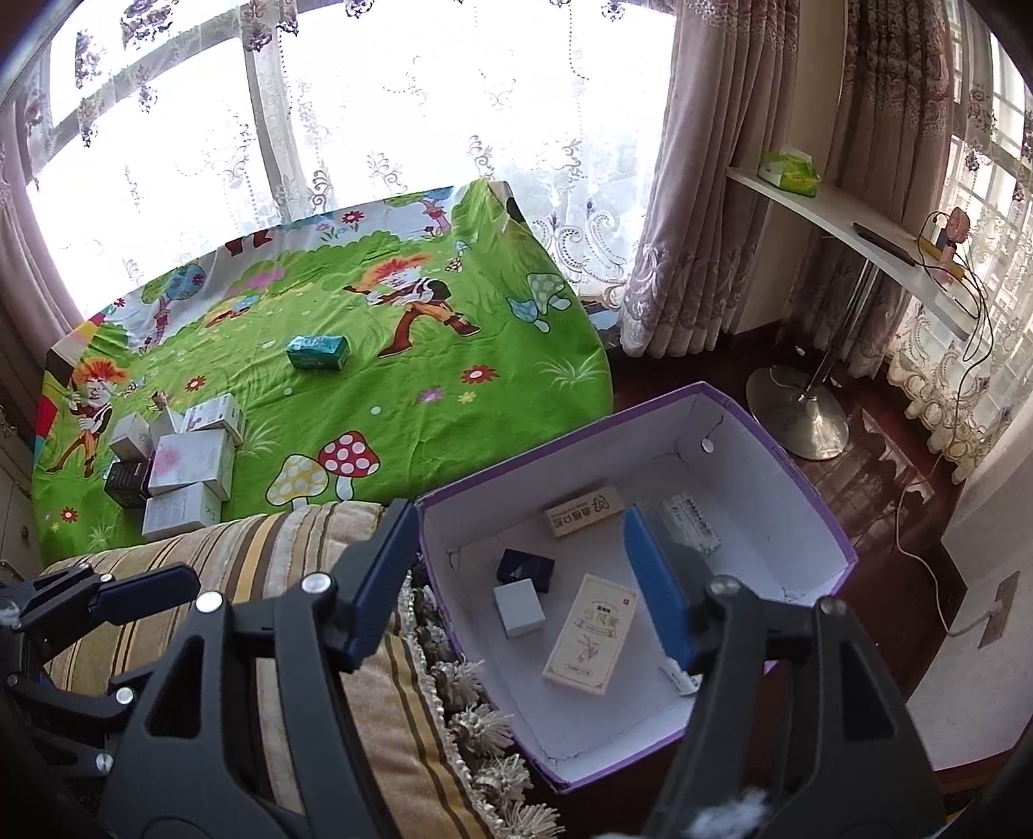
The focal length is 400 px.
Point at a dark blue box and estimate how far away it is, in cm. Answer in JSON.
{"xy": [527, 568], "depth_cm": 33.9}
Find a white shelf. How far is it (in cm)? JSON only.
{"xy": [840, 213], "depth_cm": 62.6}
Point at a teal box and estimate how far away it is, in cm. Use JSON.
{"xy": [318, 353], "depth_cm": 39.6}
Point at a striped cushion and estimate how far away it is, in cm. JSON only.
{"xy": [259, 568], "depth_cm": 17.8}
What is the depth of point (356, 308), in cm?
49.7
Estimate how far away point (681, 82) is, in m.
0.621
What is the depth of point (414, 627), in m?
0.194
